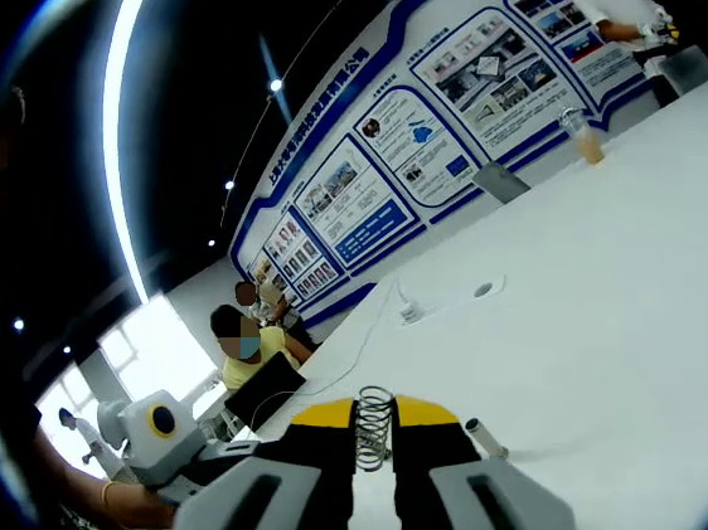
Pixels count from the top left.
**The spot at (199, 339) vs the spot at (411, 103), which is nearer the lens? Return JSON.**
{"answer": "spot at (411, 103)"}

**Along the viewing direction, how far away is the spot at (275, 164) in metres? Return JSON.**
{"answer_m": 3.01}

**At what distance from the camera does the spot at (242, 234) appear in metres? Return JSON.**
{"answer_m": 4.19}

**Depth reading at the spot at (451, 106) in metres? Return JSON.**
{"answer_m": 1.69}

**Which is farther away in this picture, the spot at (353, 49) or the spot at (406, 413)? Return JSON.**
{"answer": "spot at (353, 49)"}

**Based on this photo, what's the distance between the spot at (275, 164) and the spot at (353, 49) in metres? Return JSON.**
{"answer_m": 1.68}

